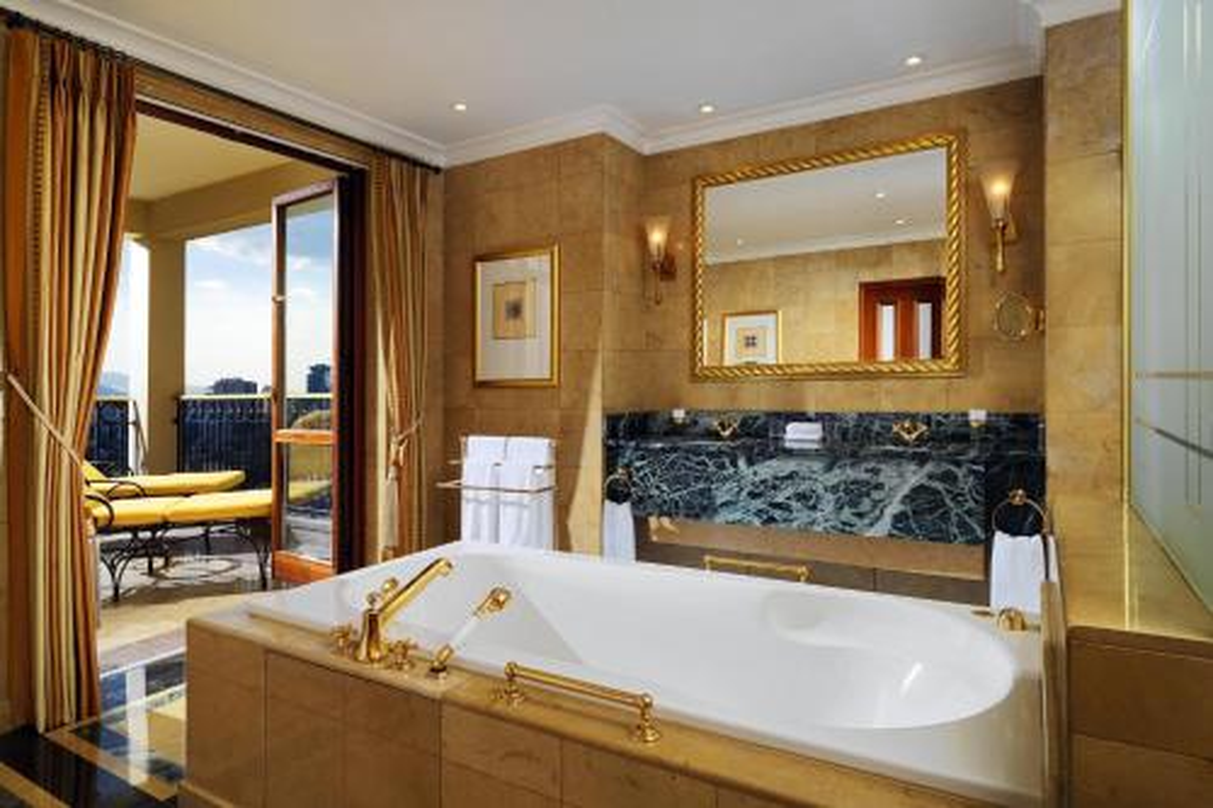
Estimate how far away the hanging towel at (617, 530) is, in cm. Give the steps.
Edge pixels: (619, 503), (619, 560)
True size ≈ 26.8 cm
Size in pixels = 560 - 503 = 57 px
Focal length ≈ 720 px
Distance from the camera = focal length * true size / size in pixels = 720 * 26.8 / 57 = 338.5 cm
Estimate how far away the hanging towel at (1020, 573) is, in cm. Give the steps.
Edge pixels: (1019, 535), (1019, 611)
True size ≈ 25.8 cm
Size in pixels = 611 - 535 = 76 px
Distance from the camera = focal length * true size / size in pixels = 720 * 25.8 / 76 = 244.4 cm
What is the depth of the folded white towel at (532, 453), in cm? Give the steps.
Edge pixels: (505, 452), (554, 452)
True size ≈ 23.7 cm
Size in pixels = 554 - 505 = 49 px
Distance from the camera = focal length * true size / size in pixels = 720 * 23.7 / 49 = 348.2 cm
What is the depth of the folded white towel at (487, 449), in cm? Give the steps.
Edge pixels: (461, 446), (506, 448)
True size ≈ 22.0 cm
Size in pixels = sqrt((506 - 461)^2 + (448 - 446)^2) = 45 px
Distance from the camera = focal length * true size / size in pixels = 720 * 22.0 / 45 = 352.0 cm
